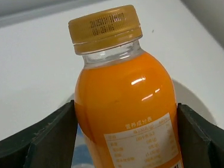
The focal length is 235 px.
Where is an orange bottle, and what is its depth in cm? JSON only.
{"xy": [124, 122], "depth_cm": 11.8}
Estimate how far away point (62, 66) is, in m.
0.525
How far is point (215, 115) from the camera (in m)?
0.574
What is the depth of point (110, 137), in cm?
12.2
